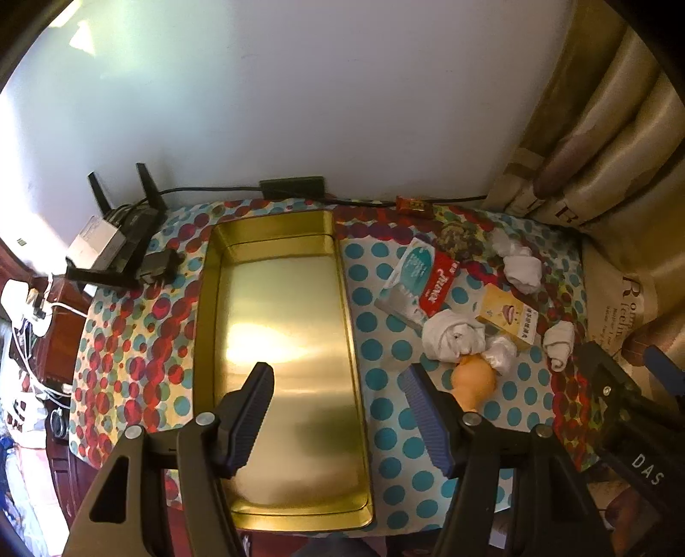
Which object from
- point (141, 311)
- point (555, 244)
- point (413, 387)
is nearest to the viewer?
point (413, 387)

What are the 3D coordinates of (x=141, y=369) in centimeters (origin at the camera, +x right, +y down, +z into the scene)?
(-25.4, 10.1, 24.9)

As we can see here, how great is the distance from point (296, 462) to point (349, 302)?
0.17 m

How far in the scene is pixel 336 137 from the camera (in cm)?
29.9

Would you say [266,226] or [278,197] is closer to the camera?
[266,226]

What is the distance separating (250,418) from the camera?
0.257 ft

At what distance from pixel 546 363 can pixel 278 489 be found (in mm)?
354

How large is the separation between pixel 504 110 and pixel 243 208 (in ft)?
1.31

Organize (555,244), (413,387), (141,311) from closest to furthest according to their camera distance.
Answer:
(413,387), (141,311), (555,244)

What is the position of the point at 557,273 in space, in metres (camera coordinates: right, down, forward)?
(0.352, -0.027, 0.323)

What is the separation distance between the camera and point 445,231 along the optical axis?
0.994 feet

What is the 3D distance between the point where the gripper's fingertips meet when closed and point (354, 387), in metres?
0.14

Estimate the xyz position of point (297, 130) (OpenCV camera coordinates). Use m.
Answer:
(-0.057, -0.203, 0.286)

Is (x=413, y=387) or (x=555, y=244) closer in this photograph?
(x=413, y=387)

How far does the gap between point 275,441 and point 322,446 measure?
0.153ft

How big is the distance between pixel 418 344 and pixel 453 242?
13.1cm

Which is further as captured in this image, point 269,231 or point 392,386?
point 269,231

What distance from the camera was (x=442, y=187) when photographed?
37.0 centimetres

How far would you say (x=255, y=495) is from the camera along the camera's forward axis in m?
0.20

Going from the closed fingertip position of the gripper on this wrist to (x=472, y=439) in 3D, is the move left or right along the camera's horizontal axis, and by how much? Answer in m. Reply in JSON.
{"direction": "right", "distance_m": 0.039}

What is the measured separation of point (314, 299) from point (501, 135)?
0.35m

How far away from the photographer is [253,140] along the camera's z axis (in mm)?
289

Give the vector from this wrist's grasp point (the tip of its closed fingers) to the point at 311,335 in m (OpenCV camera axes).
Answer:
(-0.033, 0.014, 0.146)

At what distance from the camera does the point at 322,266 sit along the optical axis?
31.5 cm

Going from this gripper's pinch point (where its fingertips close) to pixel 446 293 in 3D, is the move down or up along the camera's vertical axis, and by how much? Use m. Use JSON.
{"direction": "up", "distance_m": 0.031}

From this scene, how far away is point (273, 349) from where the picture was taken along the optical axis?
10.57 inches

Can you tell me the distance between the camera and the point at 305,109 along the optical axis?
261 millimetres
